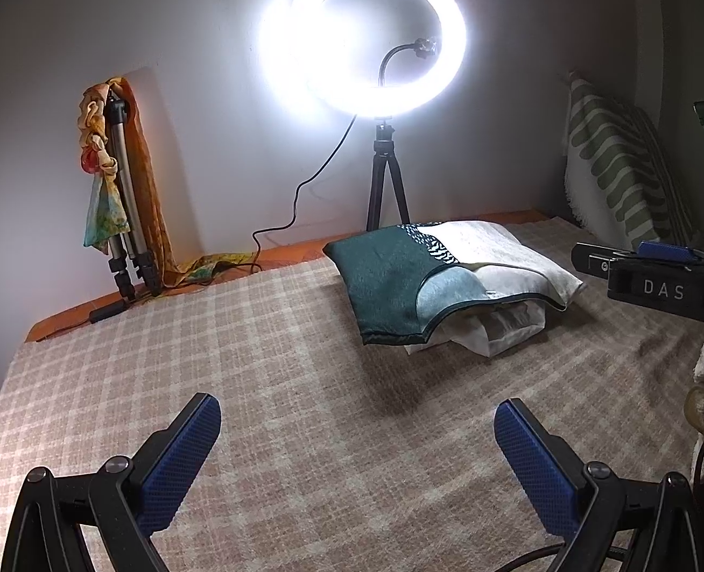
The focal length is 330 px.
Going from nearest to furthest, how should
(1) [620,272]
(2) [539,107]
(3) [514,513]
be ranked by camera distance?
(1) [620,272] < (3) [514,513] < (2) [539,107]

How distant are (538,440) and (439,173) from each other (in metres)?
0.61

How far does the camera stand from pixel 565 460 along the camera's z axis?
0.07 meters

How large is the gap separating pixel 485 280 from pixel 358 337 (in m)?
0.16

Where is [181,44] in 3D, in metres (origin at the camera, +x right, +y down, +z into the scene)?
(-0.244, -0.350, 0.331)

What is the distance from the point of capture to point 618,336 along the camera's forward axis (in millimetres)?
337

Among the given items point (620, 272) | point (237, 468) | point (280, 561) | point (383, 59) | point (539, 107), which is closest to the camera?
point (620, 272)

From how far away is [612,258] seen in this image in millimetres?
140

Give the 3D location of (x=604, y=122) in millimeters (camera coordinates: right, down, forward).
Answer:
(617, -410, 560)

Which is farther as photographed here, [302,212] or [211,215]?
[302,212]

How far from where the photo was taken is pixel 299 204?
538 millimetres

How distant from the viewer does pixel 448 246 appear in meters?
0.42

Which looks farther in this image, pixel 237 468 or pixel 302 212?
pixel 302 212

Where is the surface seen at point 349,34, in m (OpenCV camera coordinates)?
(-0.004, -0.381, 0.392)

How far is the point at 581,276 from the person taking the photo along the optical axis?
0.47 meters

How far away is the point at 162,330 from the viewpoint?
37.6cm

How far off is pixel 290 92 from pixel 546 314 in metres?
0.48

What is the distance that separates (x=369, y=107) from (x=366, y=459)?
45.4 centimetres

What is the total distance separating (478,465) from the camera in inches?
8.88

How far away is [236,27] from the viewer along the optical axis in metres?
0.35

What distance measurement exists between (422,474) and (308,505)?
0.303 feet

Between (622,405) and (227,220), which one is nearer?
(622,405)

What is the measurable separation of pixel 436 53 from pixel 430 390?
18.32 inches
